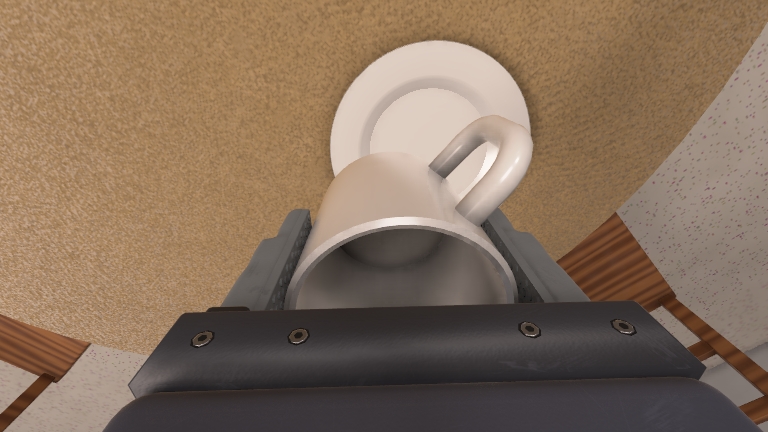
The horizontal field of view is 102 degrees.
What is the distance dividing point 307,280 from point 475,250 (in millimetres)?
75

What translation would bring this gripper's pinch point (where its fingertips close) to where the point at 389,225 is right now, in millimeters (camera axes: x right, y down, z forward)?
(-3, -1, -69)

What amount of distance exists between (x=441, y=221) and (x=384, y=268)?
0.370ft

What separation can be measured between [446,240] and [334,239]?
0.106 m

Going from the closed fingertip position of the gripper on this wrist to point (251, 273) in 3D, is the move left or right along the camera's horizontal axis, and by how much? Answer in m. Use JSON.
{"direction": "left", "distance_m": 0.051}

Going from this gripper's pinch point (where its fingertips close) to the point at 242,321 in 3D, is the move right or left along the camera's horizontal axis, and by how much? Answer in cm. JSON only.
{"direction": "left", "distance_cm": 3.8}

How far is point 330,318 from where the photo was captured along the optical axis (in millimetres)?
73

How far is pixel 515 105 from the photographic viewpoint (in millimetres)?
388

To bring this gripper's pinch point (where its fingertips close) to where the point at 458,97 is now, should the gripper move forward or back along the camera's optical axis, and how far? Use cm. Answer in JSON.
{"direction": "forward", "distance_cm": 23.0}

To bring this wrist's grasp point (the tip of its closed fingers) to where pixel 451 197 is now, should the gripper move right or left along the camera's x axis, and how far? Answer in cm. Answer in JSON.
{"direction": "right", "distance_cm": 2.2}

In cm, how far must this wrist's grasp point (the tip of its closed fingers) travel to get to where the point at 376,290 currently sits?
4.5

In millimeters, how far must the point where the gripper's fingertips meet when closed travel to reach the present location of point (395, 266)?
49

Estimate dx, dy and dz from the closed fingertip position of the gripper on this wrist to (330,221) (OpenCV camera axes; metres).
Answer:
(-0.024, -0.002, -0.052)

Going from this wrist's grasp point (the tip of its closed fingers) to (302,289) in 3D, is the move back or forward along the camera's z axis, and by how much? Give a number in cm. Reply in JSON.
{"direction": "back", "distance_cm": 4.3}

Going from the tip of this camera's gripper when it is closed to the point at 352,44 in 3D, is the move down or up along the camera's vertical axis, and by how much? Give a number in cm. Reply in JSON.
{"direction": "up", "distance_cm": 20.5}

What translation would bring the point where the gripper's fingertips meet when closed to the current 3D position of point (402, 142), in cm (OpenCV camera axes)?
(1.9, -10.1, 25.4)

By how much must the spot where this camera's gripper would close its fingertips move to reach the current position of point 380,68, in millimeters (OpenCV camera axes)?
(-9, -175, 203)

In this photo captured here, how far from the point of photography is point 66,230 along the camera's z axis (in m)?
0.471

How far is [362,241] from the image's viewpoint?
0.636 feet

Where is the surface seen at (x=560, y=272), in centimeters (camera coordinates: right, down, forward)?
(6.0, 1.9, 10.7)
